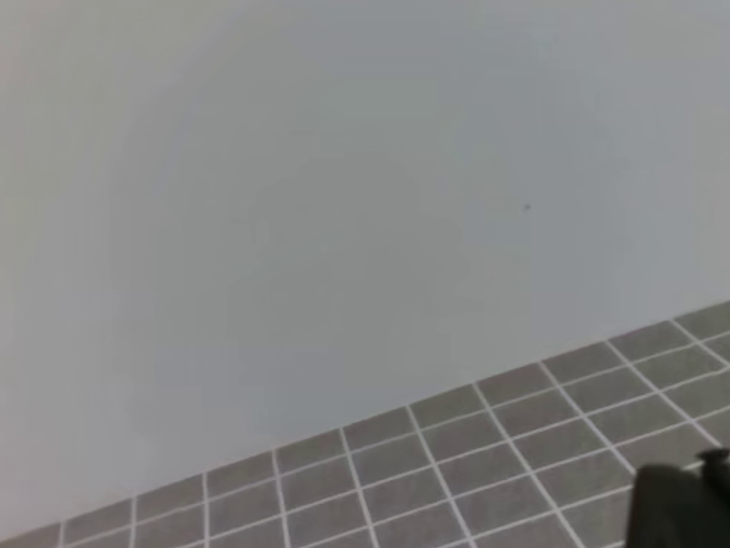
From this vantage point, how far off is point (564,488)? Roughly is fine. Tell me briefly. Maybe 506mm.
Tell me how far into the scene point (576,248) sits, measured from the camera. Roughly is fine. Tell me briefly. Around 609mm.
What's the length of the vector from point (5,28) to point (564,488)? Roughly is fine. Answer in a sentence. My estimate is 395mm.
Find the depth of point (27,170). Roughly is fine. Tell me briefly. Around 514mm.
How much distance separates the camera from point (374,229)? Roughly is fine. Answer in a sentence. The depth is 571mm.
Roughly how far is point (128,120) from point (27,170) in the actual scene? Roughly is fine. Tell me briefly. Roughly 66mm.
From point (596,215), how far is point (576,248)? Roughly is fine. Answer in a sentence. The distance is about 25mm.
At what distance from the camera does point (596,215) appear? Roughly is fine. Answer in a sentence. Its depth is about 602mm.
